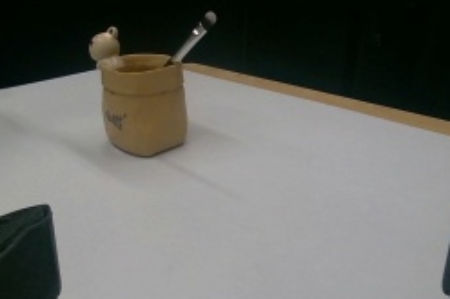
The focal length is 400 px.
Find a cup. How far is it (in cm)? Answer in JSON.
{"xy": [142, 86], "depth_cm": 33.1}
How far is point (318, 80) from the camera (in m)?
1.59
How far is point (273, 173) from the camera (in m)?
0.33
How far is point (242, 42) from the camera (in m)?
1.48
